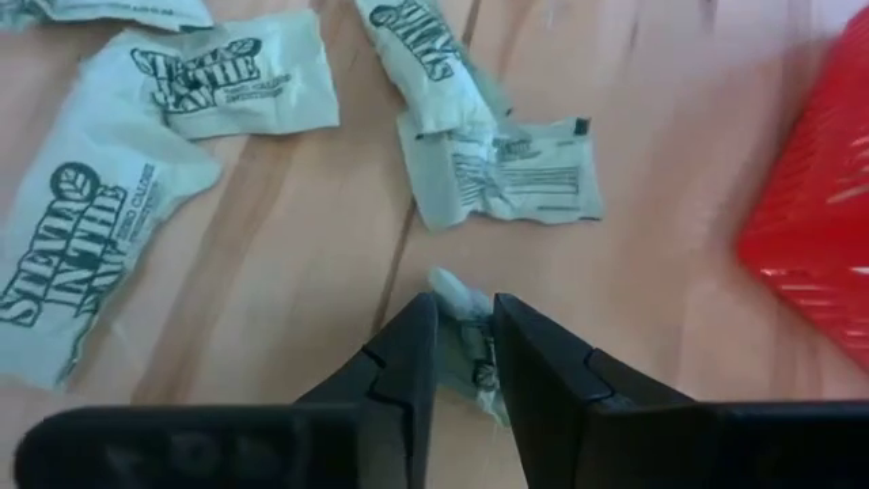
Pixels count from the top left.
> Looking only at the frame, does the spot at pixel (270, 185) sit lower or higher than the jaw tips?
higher
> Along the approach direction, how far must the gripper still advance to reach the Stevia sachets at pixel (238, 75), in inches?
0.7 in
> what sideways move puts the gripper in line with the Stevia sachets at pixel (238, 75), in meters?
left: 0.057 m
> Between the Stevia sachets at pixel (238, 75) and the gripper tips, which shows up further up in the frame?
the Stevia sachets at pixel (238, 75)
